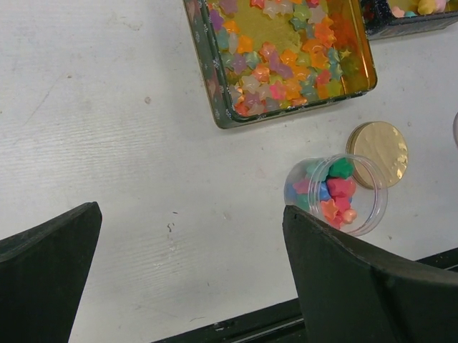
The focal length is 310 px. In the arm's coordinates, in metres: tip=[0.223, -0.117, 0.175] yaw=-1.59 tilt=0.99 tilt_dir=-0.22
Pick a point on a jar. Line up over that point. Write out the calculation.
Jar: pixel (307, 176)
Where the gripper would land: (150, 203)
Error right in the image ≈ 0.150 m
Error up in the image ≈ 0.028 m
Image right, in the arm's axes = (cos(yaw), sin(yaw)) = (cos(-1.59), sin(-1.59)) = (-0.019, -1.000)
Image up, in the arm's axes = (-sin(yaw), cos(yaw)) = (1.000, -0.019)
Move = error right · image right + error up · image up = 0.150 · (-0.019, -1.000) + 0.028 · (1.000, -0.019) = (0.025, -0.151) m
New position = tip + move = (0.223, -0.117) + (0.025, -0.151) = (0.248, -0.268) m
Length of the move = √(0.025² + (-0.151)²) = 0.153 m
Lined up before moving (within 0.02 m)? 0.153 ≥ 0.02, so no
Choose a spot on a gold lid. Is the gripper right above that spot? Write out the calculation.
Gold lid: pixel (376, 142)
Where the gripper would land: (150, 203)
Error right in the image ≈ 0.269 m
Error up in the image ≈ 0.073 m
Image right, in the arm's axes = (cos(yaw), sin(yaw)) = (cos(-1.59), sin(-1.59)) = (-0.019, -1.000)
Image up, in the arm's axes = (-sin(yaw), cos(yaw)) = (1.000, -0.019)
Move = error right · image right + error up · image up = 0.269 · (-0.019, -1.000) + 0.073 · (1.000, -0.019) = (0.068, -0.270) m
New position = tip + move = (0.223, -0.117) + (0.068, -0.270) = (0.291, -0.387) m
Length of the move = √(0.068² + (-0.270)²) = 0.278 m
Lined up (within 0.02 m)? 0.278 ≥ 0.02, so no
